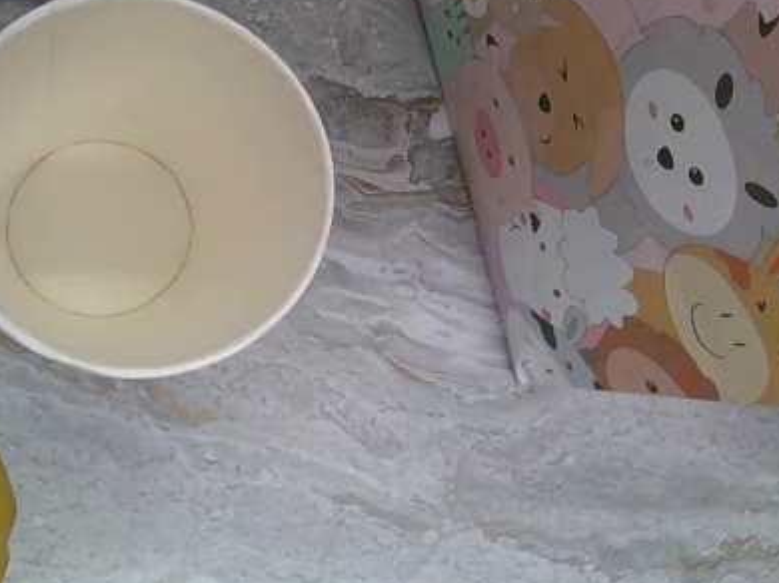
Q: How big is the sideways gap from the hand to the lidless cup at <128, 184>, and which way? Report lengths in millimetres.
A: 94 millimetres to the left to line up with the lidless cup at <128, 184>.
Q: Does the TCP fall short of the lidless cup at <128, 184> after 230 millimetres along its heading?
A: no
